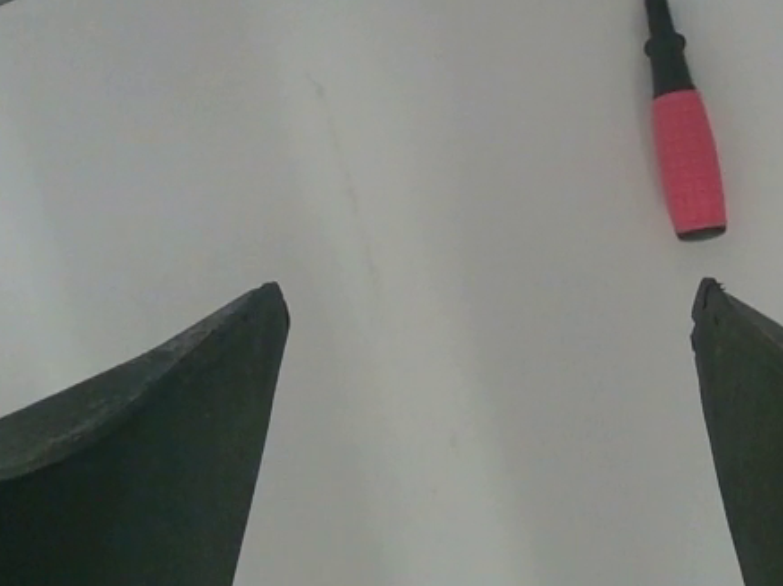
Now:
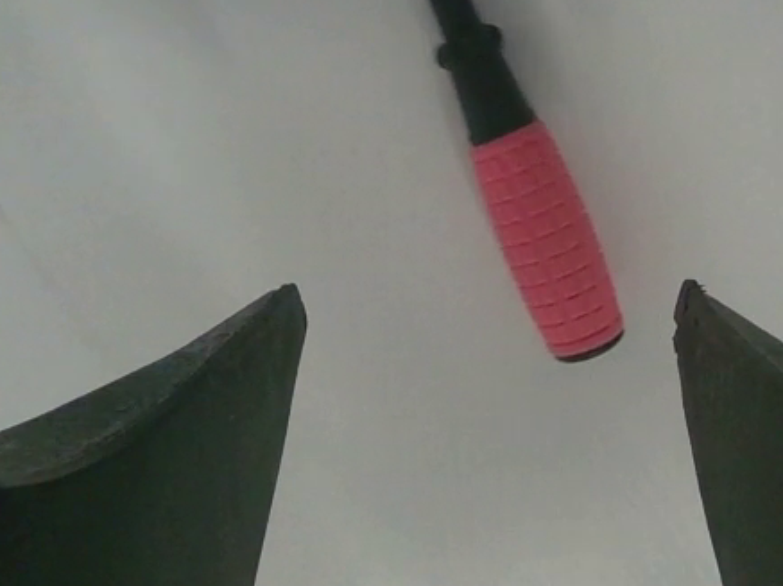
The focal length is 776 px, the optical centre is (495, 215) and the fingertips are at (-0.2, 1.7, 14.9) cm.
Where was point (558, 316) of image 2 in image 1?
[683, 205]
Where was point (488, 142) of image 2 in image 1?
[663, 95]
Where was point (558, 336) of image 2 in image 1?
[681, 217]
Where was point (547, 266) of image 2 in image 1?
[683, 172]
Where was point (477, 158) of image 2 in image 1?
[655, 105]
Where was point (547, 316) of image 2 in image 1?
[676, 205]
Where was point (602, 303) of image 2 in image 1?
[716, 203]
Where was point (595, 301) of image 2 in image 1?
[711, 200]
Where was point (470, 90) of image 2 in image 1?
[659, 69]
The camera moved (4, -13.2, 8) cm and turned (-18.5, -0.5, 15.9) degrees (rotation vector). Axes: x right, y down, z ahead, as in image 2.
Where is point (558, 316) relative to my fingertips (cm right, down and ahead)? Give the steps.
Same point in image 1: (683, 205)
Lens distortion: small
With the camera's turn undone = (683, 205) rotated by (18.5, 0.5, -15.9) degrees = (656, -111)
Parallax in y = -111 − 316 = -427 px
Pixels from centre = -111 − 215 = -326 px
Depth = (focal length × move down − pixels from centre × move ahead) / parallax = (776 × (-13.2) − (-326) × 8) / (-427) = (-10243.2 − (-2608)) / (-427) = -7635.2 / (-427) = 17.9 cm
Right of the camera = (x − centre x) × depth / focal length = (558 − 495) × 17.9 / 776 = 1.5 cm
Down from the camera = (y − centre y) × depth / focal length = (316 − 215) × 17.9 / 776 = 2.3 cm
Offset = (right, down, depth) − fingertips = (1.5, 2.3, 17.9) − (-0.2, 1.7, 14.9) = (1.7, 0.6, 3.0) cm
Between the fingers? no
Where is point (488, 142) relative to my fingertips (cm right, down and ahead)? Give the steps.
Same point in image 1: (663, 95)
Lens distortion: small
With the camera's turn undone = (663, 95) rotated by (18.5, 0.5, -15.9) degrees = (609, -233)
Parallax in y = -233 − 142 = -375 px
Pixels from centre = -233 − 215 = -448 px
Depth = (focal length × move down − pixels from centre × move ahead) / parallax = (776 × (-13.2) − (-448) × 8) / (-375) = (-10243.2 − (-3584)) / (-375) = -6659.2 / (-375) = 17.8 cm
Right of the camera = (x − centre x) × depth / focal length = (488 − 495) × 17.8 / 776 = -0.2 cm
Down from the camera = (y − centre y) × depth / focal length = (142 − 215) × 17.8 / 776 = -1.7 cm
Offset = (right, down, depth) − fingertips = (-0.2, -1.7, 17.8) − (-0.2, 1.7, 14.9) = (0.0, -3.4, 2.9) cm
Between the fingers? no
